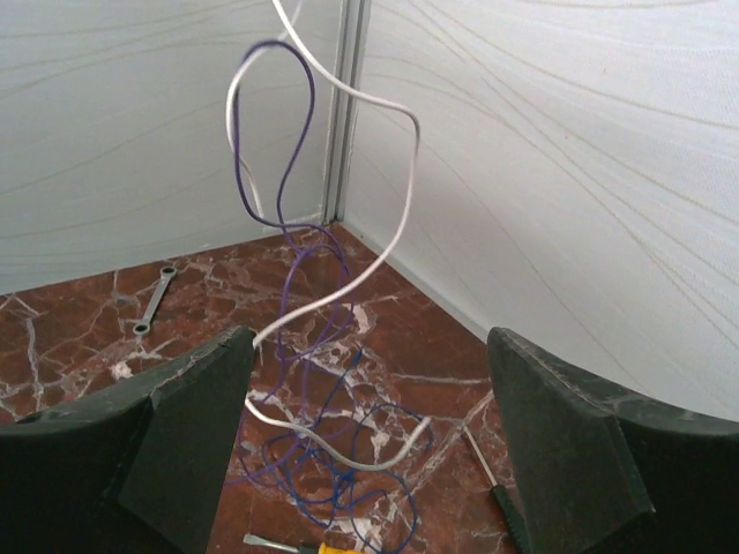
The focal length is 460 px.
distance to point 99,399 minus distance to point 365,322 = -52.4 centimeters
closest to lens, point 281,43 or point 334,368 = Point 334,368
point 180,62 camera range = 58.2 centimeters
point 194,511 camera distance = 10.3 centimeters
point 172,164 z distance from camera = 64.7 centimeters
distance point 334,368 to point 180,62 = 43.9 centimeters
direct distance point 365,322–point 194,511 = 50.8 centimeters
